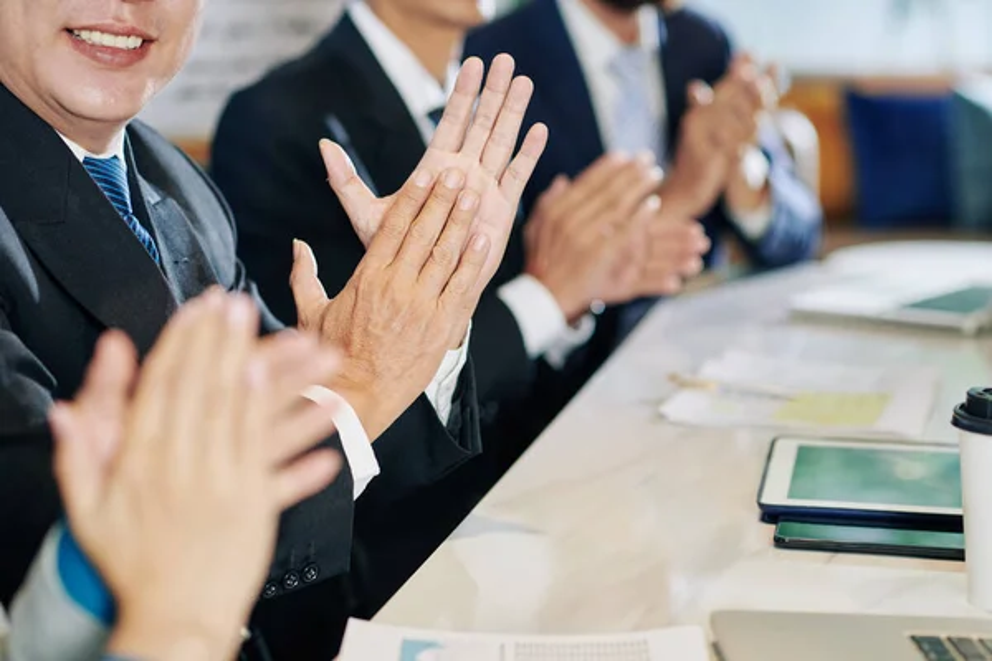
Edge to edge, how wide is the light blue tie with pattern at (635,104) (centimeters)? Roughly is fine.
That'd be about 7 centimeters.
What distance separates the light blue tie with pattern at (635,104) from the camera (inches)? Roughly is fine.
The camera is 148 inches from the light blue tie with pattern at (635,104).
